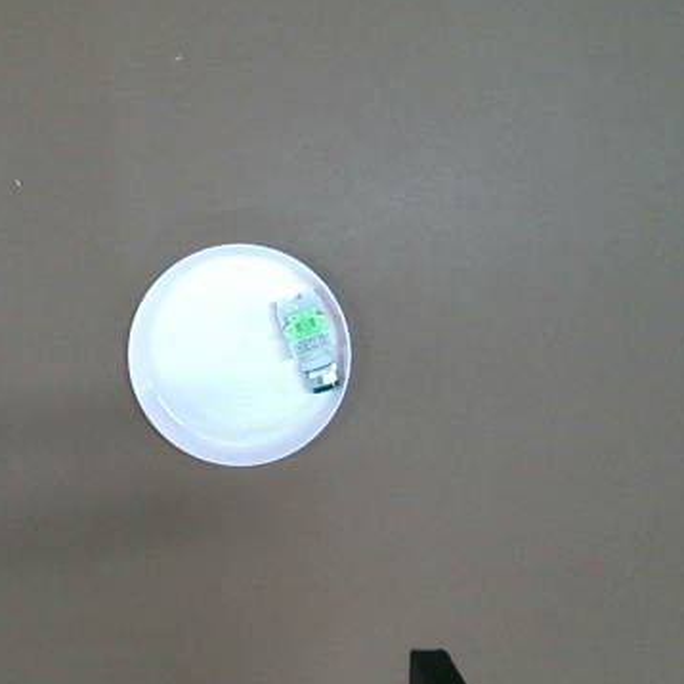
The width across the pink plate works out to 18.4 cm.
